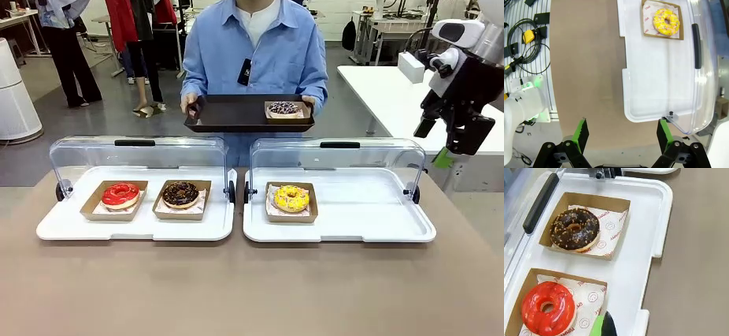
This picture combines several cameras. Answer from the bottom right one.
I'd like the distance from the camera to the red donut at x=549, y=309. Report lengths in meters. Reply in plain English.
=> The red donut at x=549, y=309 has a depth from the camera of 0.486 m.
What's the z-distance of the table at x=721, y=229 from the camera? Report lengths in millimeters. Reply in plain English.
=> The camera is separated from the table at x=721, y=229 by 555 mm.
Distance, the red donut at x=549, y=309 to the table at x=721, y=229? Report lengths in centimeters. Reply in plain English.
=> Measured in 3D, the distance from the red donut at x=549, y=309 to the table at x=721, y=229 is 34.4 cm.
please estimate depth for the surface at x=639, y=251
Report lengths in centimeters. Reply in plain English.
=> In camera coordinates, the surface at x=639, y=251 has a depth of 54.5 cm.
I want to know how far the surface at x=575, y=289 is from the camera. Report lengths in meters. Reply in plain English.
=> The estimated depth of the surface at x=575, y=289 from the camera is 0.516 m.
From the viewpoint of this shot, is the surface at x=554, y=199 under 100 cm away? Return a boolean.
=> true
